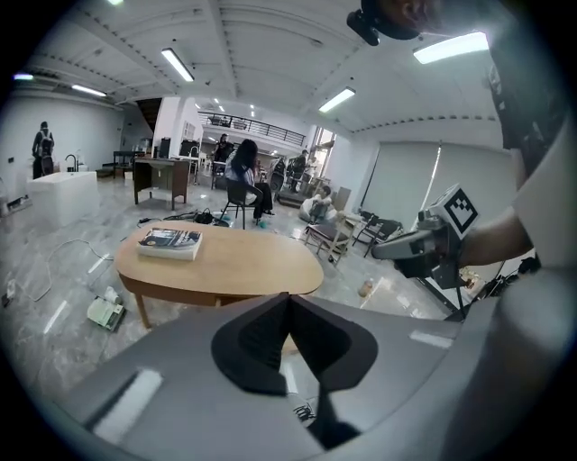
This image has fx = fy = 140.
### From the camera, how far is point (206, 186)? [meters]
Point (206, 186) sits about 3.60m away.

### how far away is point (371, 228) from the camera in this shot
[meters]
That's 2.50m.

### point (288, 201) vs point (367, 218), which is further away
I'd go with point (288, 201).

